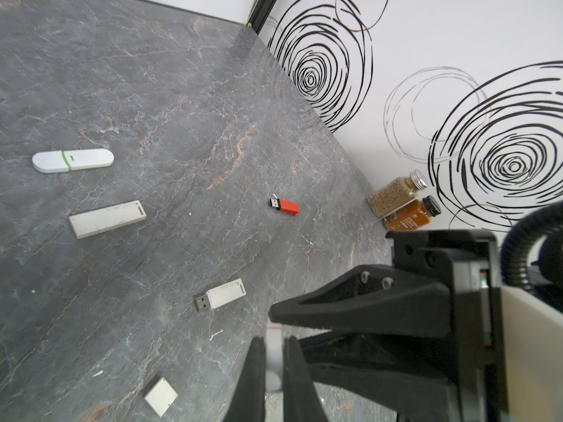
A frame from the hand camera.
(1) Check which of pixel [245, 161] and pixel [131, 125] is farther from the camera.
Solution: pixel [245, 161]
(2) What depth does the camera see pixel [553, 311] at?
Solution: about 3.7 in
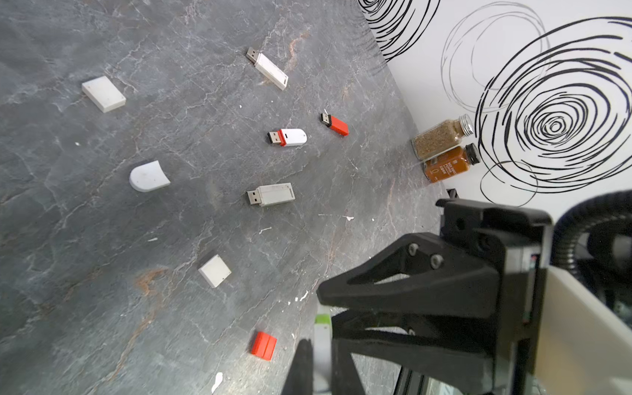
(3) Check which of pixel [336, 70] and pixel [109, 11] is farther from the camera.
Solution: pixel [336, 70]
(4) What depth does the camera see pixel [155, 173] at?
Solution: about 7.2 in
